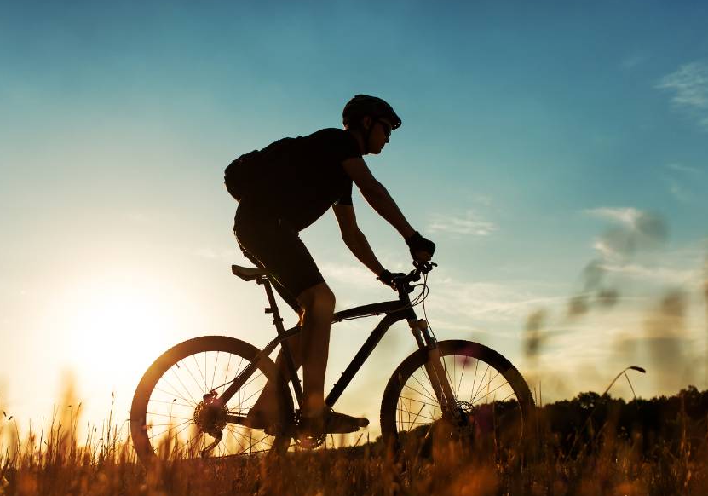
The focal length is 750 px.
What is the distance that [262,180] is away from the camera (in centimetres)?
515

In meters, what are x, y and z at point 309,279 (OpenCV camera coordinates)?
(-0.30, 0.21, 5.00)

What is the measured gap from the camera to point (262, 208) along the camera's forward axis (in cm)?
513

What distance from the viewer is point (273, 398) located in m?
5.20

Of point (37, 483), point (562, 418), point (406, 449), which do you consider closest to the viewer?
point (37, 483)

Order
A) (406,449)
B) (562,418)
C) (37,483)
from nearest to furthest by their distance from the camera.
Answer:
1. (37,483)
2. (406,449)
3. (562,418)

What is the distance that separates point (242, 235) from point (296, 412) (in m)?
1.28

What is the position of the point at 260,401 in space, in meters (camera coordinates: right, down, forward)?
(-0.66, 1.08, 5.23)

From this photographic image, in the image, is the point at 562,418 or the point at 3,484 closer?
the point at 3,484

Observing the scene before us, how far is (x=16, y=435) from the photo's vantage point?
3886 millimetres

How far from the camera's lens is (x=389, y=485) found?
11.1 feet

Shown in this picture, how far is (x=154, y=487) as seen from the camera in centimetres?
324

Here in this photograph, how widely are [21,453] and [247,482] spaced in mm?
1209

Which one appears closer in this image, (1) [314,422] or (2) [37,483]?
(2) [37,483]

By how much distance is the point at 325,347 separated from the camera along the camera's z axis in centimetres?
502

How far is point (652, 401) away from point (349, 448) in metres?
10.7

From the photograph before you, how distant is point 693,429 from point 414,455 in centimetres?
159

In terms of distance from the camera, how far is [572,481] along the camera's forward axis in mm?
3917

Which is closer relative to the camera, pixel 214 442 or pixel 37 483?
pixel 37 483

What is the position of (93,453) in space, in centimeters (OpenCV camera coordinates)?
(-148, 117, 417)

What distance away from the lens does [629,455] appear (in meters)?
4.24

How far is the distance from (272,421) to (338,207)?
5.36 feet

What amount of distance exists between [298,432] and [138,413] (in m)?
1.15
